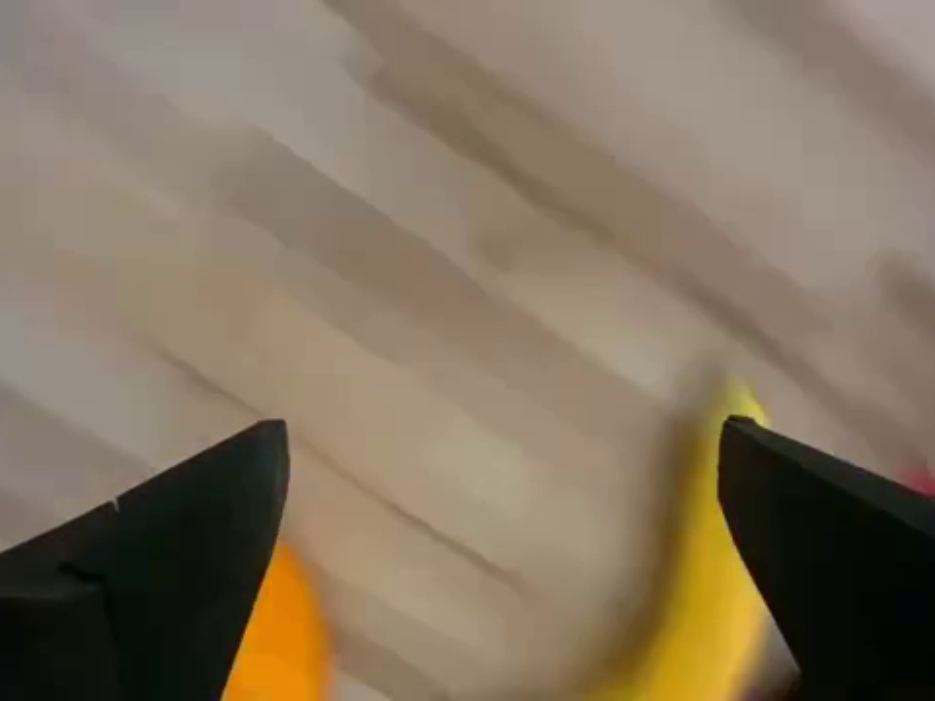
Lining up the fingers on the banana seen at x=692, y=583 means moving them 3.3 inches right and 4.8 inches down.
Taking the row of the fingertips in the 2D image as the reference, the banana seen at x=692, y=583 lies below it.
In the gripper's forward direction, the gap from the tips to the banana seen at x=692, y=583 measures 4.3 inches.
